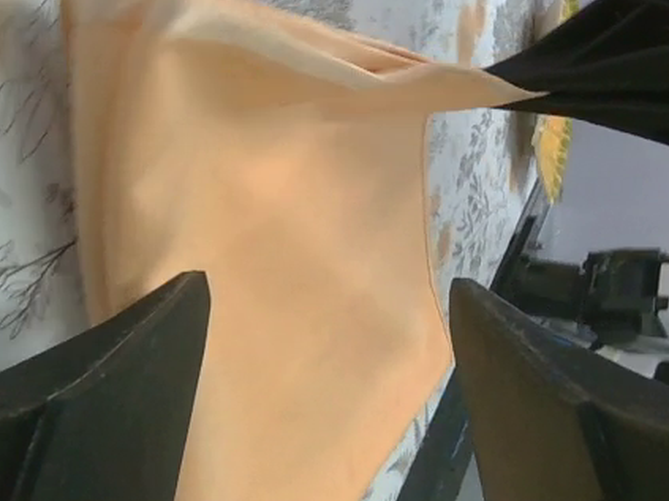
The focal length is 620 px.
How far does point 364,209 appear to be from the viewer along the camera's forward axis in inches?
11.50

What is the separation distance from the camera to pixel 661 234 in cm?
85.0

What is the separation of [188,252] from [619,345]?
1.739ft

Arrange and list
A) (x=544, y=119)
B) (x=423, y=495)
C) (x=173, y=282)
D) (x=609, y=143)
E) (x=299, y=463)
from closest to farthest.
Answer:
(x=173, y=282), (x=299, y=463), (x=423, y=495), (x=544, y=119), (x=609, y=143)

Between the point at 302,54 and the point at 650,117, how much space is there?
0.16 m

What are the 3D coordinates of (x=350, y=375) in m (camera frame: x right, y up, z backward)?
(0.007, -0.058, -0.293)

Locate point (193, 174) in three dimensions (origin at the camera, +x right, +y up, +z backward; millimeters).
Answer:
(-40, 22, -176)

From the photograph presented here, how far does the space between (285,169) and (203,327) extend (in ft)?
0.30

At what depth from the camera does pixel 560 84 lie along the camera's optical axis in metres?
0.26

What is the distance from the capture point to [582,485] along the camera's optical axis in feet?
0.23

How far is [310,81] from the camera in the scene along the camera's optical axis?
182 millimetres

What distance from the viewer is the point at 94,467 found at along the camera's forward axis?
8.1 centimetres

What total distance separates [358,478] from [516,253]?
0.40 m

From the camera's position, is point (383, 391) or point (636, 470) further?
point (383, 391)

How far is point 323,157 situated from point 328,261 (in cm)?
4.4

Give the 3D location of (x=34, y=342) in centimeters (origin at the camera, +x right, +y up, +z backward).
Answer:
(-7.0, -2.1, -14.4)

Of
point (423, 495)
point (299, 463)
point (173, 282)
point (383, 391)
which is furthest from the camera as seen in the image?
point (423, 495)

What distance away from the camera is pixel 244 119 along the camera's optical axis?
0.19 meters

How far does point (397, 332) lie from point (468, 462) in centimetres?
28.8

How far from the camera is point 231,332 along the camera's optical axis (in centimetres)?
20.8

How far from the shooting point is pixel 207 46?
0.15 metres

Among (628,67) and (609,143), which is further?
(609,143)

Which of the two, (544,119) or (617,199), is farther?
(617,199)
